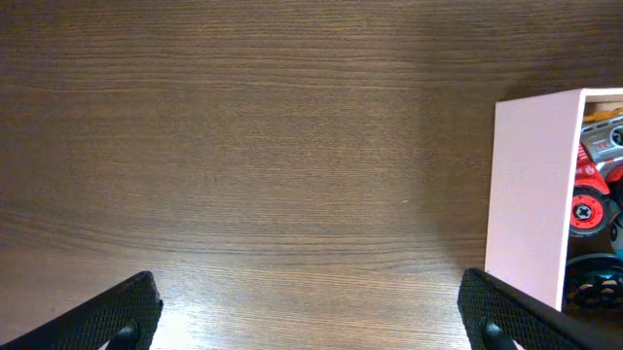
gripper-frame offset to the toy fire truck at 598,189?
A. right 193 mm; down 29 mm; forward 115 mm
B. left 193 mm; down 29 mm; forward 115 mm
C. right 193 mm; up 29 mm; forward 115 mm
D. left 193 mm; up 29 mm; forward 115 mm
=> A.
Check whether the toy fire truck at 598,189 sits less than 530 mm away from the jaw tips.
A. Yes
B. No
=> A.
